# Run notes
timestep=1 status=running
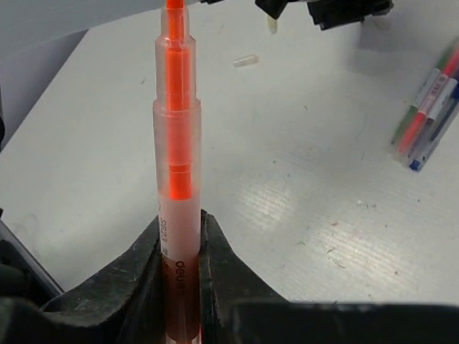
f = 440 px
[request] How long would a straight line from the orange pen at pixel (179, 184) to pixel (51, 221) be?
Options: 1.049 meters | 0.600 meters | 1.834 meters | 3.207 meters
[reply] 0.600 meters
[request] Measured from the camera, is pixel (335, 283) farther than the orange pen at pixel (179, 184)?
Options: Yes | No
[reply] Yes
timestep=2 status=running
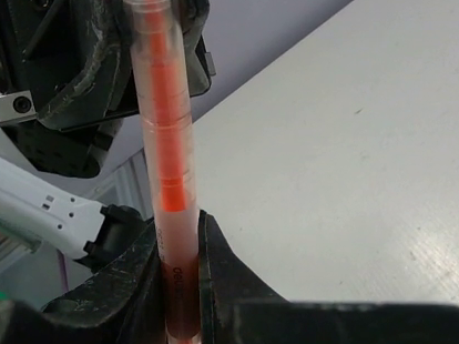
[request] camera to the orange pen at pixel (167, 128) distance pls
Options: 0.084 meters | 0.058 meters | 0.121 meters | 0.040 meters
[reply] 0.084 meters
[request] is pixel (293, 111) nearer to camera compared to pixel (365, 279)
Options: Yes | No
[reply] No
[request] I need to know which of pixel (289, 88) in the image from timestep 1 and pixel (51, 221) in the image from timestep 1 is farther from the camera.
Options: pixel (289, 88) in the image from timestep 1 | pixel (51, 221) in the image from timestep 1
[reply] pixel (51, 221) in the image from timestep 1
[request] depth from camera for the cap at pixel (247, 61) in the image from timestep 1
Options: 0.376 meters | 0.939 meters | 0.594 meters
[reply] 0.594 meters
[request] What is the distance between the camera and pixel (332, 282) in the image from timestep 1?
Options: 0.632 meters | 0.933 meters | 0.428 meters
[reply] 0.428 meters
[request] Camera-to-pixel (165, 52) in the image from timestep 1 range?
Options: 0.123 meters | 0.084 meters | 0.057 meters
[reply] 0.084 meters
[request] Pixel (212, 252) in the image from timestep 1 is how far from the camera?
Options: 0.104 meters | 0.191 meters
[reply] 0.104 meters
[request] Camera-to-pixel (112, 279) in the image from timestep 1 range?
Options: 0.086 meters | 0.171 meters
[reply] 0.086 meters
